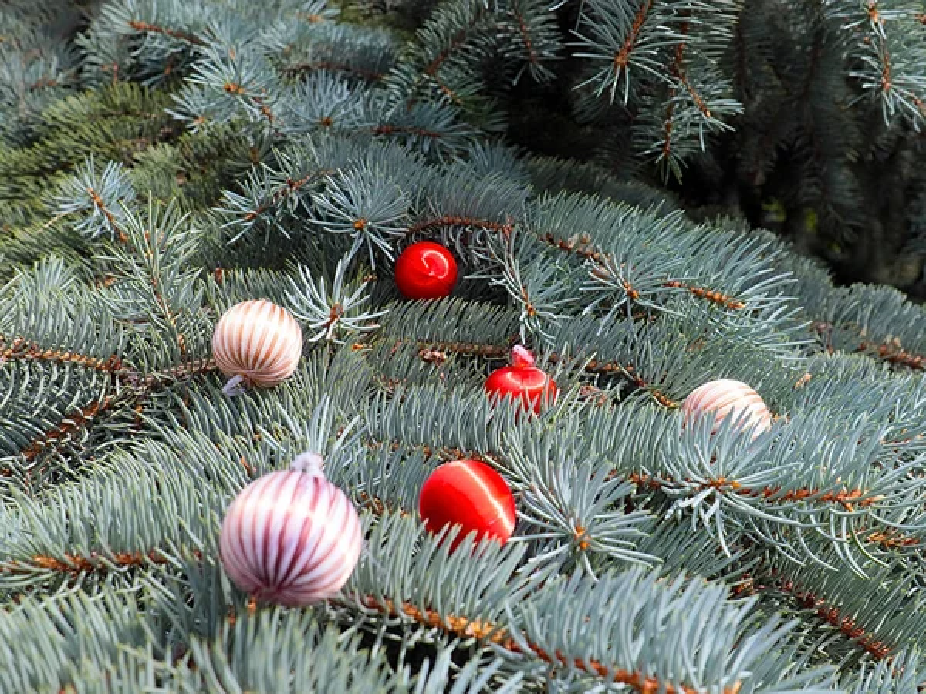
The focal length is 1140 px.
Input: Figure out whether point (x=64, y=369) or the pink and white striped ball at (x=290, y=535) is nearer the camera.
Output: pink and white striped ball at (x=290, y=535)
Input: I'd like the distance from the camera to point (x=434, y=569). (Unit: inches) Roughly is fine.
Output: 13
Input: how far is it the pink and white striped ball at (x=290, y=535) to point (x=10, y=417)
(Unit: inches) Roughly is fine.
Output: 7
